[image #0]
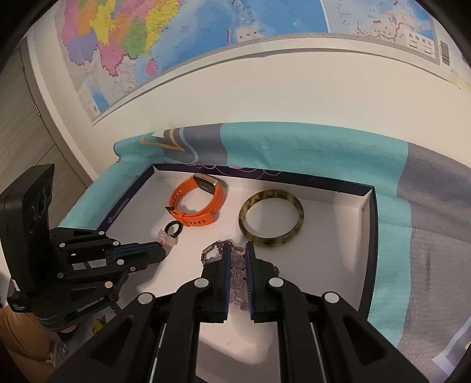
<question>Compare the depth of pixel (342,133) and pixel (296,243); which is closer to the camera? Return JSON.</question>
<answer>{"value": "pixel (296,243)"}</answer>
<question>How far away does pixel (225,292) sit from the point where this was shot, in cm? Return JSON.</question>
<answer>{"value_cm": 8}</answer>
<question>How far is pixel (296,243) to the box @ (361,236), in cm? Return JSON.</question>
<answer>{"value_cm": 6}</answer>
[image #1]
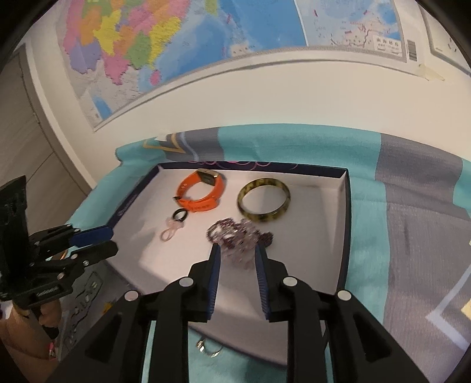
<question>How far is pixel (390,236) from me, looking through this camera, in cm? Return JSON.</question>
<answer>{"value_cm": 13}</answer>
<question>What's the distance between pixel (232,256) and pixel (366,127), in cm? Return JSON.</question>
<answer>{"value_cm": 24}</answer>
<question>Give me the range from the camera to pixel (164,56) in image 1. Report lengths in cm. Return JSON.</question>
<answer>{"value_cm": 22}</answer>
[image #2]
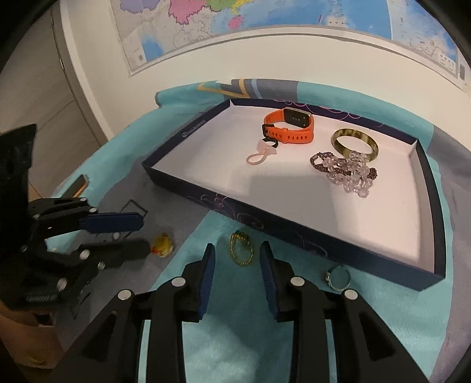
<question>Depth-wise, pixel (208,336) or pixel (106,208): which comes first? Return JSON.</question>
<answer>{"value": "pixel (208,336)"}</answer>
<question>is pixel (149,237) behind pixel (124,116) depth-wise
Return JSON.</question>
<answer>{"value": false}</answer>
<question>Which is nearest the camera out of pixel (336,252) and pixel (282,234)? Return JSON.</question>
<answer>{"value": "pixel (336,252)"}</answer>
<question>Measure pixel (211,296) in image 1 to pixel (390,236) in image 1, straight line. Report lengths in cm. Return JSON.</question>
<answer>{"value_cm": 17}</answer>
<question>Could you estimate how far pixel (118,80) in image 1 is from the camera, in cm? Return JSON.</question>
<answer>{"value_cm": 29}</answer>
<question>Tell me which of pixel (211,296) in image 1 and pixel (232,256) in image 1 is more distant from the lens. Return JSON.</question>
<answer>{"value": "pixel (232,256) in image 1"}</answer>
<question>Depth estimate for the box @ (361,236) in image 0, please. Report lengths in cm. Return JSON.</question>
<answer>{"value_cm": 13}</answer>
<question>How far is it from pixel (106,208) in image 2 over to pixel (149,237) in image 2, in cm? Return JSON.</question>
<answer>{"value_cm": 10}</answer>
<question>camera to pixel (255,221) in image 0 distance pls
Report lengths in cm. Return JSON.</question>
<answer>{"value_cm": 17}</answer>
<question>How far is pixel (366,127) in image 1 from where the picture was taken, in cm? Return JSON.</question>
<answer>{"value_cm": 18}</answer>
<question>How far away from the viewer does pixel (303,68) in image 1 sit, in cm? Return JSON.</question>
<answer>{"value_cm": 17}</answer>
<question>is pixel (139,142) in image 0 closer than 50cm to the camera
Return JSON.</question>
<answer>{"value": true}</answer>
